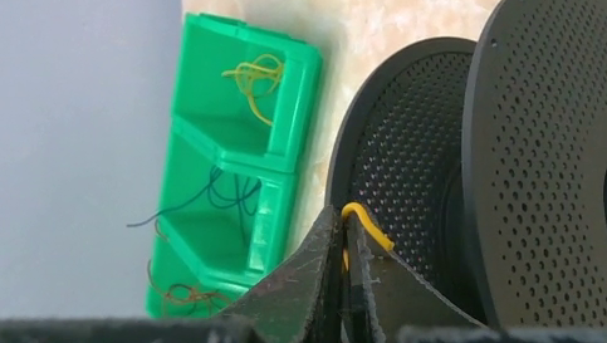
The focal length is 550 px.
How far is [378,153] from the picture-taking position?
20.4 centimetres

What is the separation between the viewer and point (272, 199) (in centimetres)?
52.5

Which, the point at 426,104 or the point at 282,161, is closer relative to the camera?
the point at 426,104

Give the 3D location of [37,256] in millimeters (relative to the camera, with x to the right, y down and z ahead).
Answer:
(-335, 107, 732)

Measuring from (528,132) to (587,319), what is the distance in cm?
5.9

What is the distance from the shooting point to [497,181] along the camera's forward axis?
0.156m

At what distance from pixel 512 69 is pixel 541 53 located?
0.019 meters

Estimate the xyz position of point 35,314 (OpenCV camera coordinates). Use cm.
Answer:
(-33.2, 17.8, 72.6)

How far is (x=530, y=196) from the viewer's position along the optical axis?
0.524 ft

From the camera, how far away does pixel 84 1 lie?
2.581 ft

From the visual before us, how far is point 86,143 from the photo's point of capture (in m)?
0.774

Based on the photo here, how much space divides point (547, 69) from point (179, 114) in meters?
0.478

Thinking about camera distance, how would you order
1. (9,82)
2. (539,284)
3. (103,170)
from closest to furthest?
1. (539,284)
2. (9,82)
3. (103,170)

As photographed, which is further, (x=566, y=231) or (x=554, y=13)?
(x=554, y=13)

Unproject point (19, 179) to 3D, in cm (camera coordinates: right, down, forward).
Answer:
(-35.7, 0.8, 72.8)

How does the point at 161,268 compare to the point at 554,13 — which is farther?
the point at 161,268

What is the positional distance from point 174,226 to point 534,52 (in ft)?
1.664

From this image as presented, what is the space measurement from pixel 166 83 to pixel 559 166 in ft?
2.449

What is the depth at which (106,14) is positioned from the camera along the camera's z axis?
0.803 m

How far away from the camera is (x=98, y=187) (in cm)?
78.0

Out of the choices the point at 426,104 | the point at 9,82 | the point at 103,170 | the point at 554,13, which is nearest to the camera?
the point at 554,13

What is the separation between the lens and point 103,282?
773 millimetres
